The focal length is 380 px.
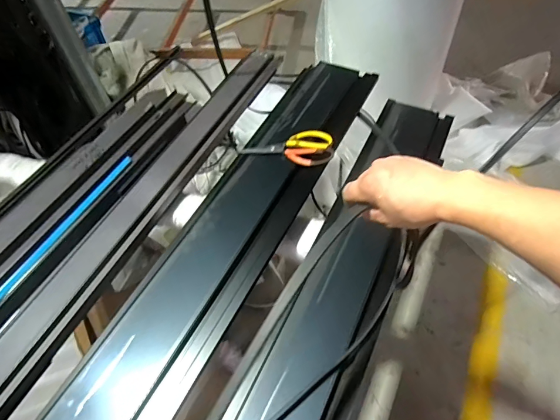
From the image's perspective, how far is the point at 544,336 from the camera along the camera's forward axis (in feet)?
4.643

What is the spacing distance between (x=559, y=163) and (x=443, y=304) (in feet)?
3.338

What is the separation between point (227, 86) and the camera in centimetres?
103.8

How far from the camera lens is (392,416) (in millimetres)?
1345

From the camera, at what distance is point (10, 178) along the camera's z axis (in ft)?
3.029

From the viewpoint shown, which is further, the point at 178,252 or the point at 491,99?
the point at 491,99

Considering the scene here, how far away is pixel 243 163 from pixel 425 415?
1.136m

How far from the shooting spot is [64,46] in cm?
129.2

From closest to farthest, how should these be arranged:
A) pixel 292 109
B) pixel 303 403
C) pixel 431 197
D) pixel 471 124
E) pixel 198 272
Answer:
pixel 431 197 < pixel 303 403 < pixel 198 272 < pixel 292 109 < pixel 471 124

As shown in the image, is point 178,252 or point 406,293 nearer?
point 178,252

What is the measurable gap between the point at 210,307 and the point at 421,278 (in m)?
1.181

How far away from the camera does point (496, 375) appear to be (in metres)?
1.411

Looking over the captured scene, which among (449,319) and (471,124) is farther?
(471,124)

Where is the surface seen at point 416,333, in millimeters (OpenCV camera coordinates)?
(533, 483, 1484)

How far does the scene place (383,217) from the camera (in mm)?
457

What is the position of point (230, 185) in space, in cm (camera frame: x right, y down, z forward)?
(-10.5, -5.3, 80.0)

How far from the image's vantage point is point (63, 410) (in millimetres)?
560

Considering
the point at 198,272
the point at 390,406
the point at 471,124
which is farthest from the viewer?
the point at 471,124

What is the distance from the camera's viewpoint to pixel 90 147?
3.126ft

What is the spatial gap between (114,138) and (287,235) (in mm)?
531

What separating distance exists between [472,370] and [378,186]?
1.310m

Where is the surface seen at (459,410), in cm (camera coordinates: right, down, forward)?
(63.1, 70.3, 133.2)

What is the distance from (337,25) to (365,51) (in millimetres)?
168
